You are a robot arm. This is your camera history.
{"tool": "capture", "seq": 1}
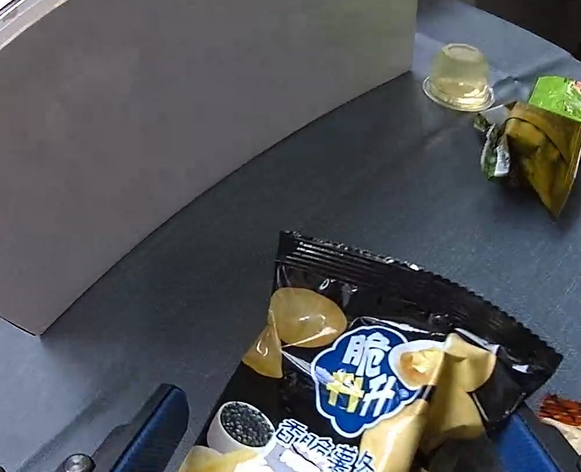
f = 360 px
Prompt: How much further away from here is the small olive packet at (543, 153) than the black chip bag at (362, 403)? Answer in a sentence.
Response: It's 4.0 centimetres farther away.

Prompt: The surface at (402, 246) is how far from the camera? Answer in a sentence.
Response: That's 14.6 centimetres.

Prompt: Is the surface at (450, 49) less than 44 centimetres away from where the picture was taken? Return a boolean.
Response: True

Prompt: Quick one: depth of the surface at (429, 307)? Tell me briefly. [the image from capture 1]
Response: 10.2 centimetres.

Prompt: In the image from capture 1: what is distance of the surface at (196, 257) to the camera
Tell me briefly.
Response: About 16.1 centimetres from the camera.

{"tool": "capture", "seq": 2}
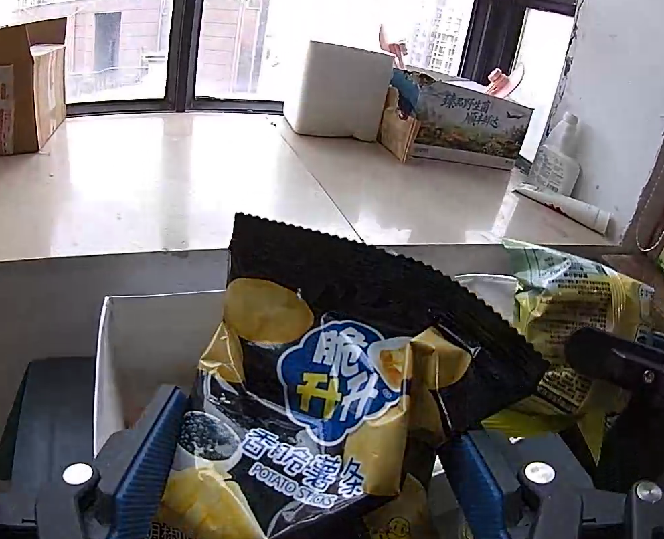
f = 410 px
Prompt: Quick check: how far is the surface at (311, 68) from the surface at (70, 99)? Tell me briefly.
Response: Around 51.2 centimetres, point to point.

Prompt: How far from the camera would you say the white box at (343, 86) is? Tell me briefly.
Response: Depth: 68.8 centimetres.

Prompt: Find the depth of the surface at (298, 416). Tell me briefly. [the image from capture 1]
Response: Depth: 9.5 centimetres.

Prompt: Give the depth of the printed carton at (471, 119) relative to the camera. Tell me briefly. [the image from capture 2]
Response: Close to 73.3 centimetres.

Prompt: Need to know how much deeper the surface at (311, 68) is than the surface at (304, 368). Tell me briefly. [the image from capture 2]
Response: 54.7 centimetres more distance.

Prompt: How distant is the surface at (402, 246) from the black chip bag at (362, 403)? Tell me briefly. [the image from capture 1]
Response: approx 7.7 centimetres

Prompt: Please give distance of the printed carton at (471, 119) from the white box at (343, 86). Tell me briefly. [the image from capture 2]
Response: Just about 25.6 centimetres.

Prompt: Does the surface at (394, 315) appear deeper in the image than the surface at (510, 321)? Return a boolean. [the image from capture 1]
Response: True

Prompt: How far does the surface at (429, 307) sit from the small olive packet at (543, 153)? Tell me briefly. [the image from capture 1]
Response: ~9.7 centimetres

